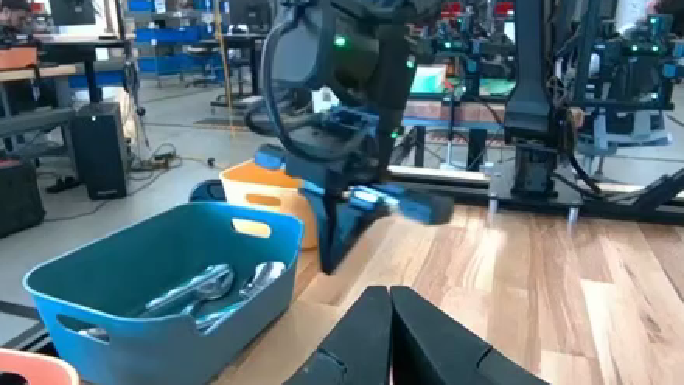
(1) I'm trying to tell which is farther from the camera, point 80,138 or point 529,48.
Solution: Point 80,138
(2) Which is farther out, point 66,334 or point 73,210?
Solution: Point 73,210
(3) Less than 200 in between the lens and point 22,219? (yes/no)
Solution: Yes
